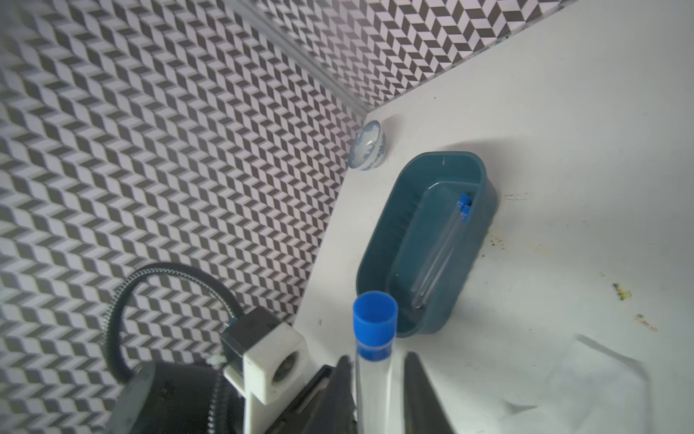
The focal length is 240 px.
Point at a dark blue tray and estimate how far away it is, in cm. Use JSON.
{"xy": [439, 175], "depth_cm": 40.3}
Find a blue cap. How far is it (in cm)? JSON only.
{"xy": [377, 335], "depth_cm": 7.6}
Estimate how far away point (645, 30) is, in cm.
26.5
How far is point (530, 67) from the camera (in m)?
0.361
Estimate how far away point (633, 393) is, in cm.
18.6
